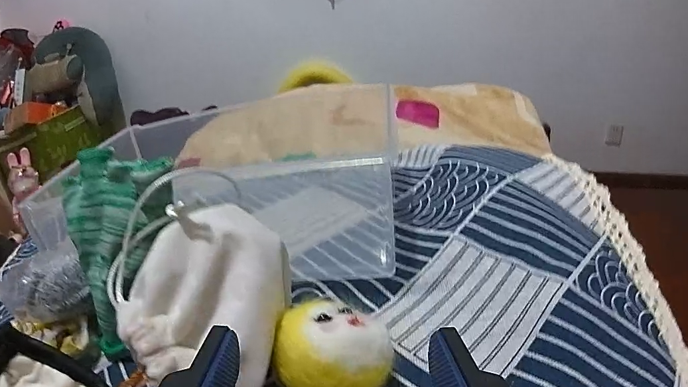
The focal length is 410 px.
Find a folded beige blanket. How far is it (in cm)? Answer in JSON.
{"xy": [476, 116], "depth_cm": 73.9}
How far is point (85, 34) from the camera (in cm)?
140.3
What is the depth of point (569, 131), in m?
1.466
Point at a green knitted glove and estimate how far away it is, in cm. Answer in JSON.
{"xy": [104, 222], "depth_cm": 18.8}
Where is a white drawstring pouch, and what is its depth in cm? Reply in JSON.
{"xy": [210, 289], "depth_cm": 15.0}
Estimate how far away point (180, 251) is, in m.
0.156
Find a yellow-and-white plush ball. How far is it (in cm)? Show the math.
Pixel: (333, 362)
Edge pixels: (275, 331), (386, 382)
Apparent size = sqrt((386 - 275)**2 + (382 - 331)**2) = 122 px
Actual size ~ 4.5 cm
Depth = focal length * actual size / apparent size = 410 * 4.5 / 122 = 15.1 cm
